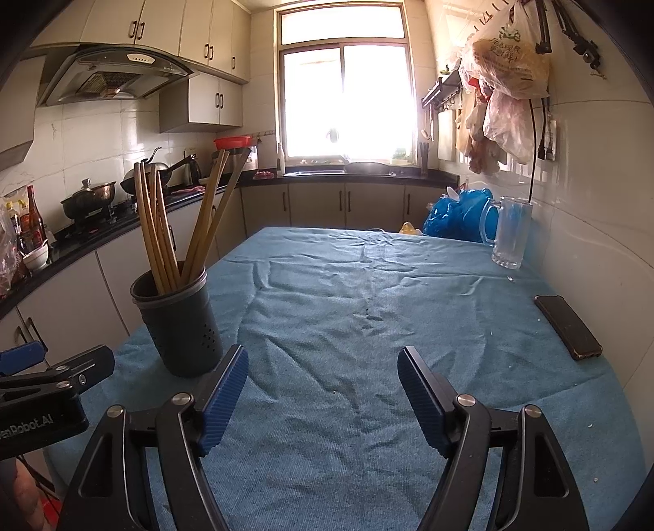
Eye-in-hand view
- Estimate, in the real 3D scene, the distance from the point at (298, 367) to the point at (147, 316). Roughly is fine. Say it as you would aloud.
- Sixteen centimetres.
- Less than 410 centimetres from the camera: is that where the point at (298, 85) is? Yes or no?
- Yes.
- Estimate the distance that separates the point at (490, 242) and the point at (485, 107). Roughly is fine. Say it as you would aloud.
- Sixty-seven centimetres.
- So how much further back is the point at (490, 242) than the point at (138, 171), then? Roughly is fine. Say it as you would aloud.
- Twenty-eight centimetres.
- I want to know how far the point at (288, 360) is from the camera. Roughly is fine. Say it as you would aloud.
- Twenty-five centimetres.
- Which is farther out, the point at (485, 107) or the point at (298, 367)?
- The point at (485, 107).
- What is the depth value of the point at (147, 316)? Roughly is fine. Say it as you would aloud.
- Nineteen centimetres.
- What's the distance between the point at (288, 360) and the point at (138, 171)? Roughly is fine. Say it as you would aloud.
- Twenty-seven centimetres.
